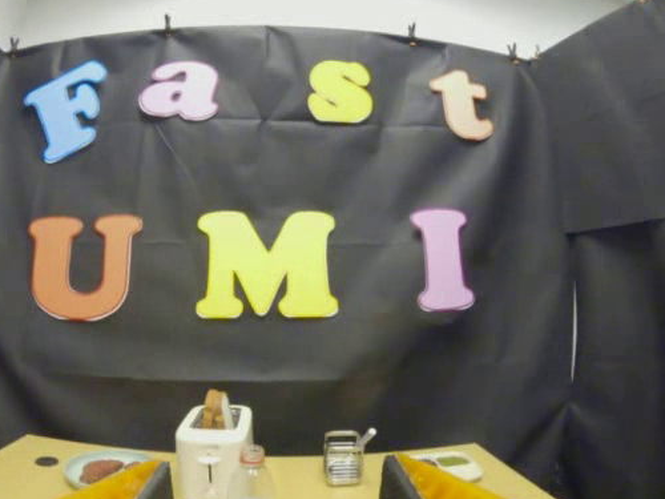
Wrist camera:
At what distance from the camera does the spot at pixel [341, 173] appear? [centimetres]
around 117.7 centimetres

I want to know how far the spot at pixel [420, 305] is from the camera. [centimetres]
around 108.2 centimetres

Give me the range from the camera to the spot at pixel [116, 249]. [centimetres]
around 105.9 centimetres

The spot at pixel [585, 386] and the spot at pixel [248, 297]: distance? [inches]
around 38.5 inches

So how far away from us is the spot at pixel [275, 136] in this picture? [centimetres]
around 118.1 centimetres

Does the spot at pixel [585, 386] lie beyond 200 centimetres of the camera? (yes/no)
no

